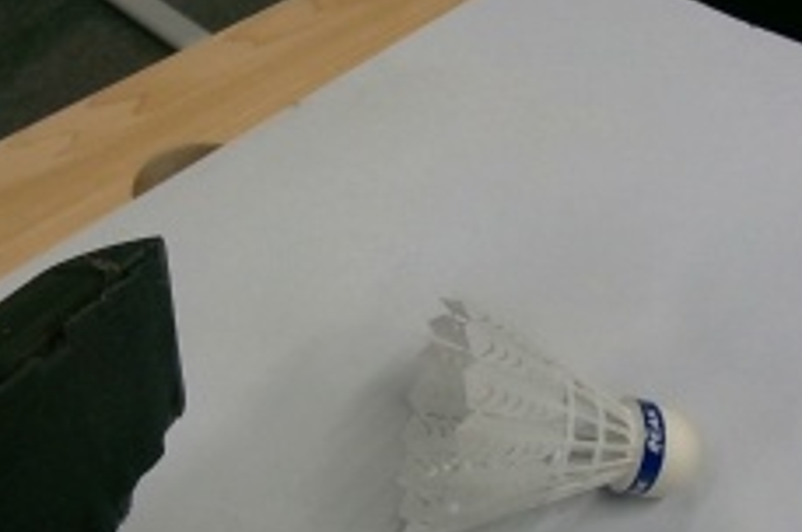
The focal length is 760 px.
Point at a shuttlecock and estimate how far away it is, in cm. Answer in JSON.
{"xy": [530, 428], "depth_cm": 17.9}
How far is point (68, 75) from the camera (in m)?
1.389
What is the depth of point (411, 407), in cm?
23.1
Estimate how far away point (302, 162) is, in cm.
30.6
